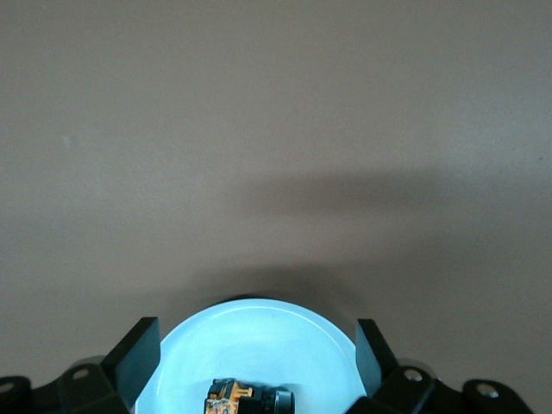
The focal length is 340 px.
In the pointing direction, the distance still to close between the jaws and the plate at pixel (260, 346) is 3.8 inches.
